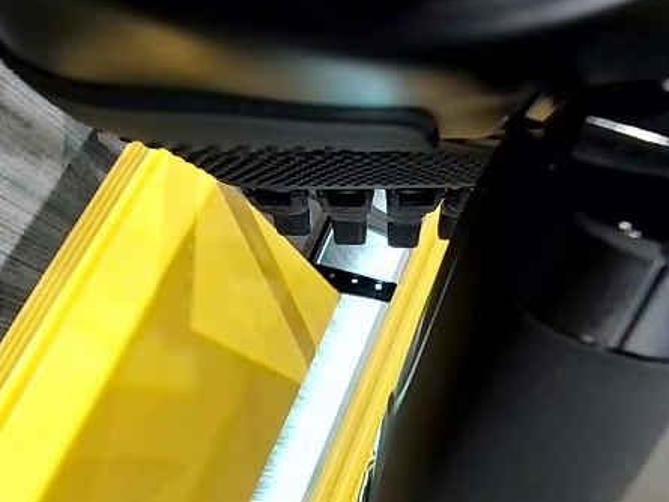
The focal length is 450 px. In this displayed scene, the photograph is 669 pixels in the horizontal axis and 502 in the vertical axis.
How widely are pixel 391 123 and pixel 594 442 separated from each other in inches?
2.08

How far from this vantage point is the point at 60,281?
1.657ft

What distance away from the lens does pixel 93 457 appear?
541mm

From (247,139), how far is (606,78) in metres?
0.048

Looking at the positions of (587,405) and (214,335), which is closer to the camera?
(587,405)

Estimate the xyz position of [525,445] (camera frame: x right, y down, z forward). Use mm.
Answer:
(28, 29, 63)

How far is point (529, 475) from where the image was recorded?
6.5 centimetres

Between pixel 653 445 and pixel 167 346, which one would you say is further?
pixel 167 346

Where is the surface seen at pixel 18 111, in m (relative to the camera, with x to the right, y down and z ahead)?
(-0.381, -0.168, 0.612)

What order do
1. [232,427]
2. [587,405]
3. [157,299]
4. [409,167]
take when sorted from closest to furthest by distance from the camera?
[587,405], [409,167], [157,299], [232,427]

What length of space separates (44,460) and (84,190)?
1.157 feet

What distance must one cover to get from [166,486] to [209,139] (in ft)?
2.213

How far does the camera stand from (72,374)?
51.0 cm

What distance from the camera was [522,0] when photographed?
0.044m

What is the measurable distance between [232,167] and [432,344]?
0.179 ft

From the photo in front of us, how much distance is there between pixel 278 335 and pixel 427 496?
68.6 cm

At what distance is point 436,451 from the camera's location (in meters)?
0.071

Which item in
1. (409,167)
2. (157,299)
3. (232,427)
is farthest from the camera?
(232,427)

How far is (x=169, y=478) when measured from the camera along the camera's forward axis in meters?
0.625

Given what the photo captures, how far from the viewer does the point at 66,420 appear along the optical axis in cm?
51.2

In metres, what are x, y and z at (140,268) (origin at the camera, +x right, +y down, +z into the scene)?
(-0.218, 0.021, 0.547)

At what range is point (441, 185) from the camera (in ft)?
0.335

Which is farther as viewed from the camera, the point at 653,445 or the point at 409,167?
the point at 409,167
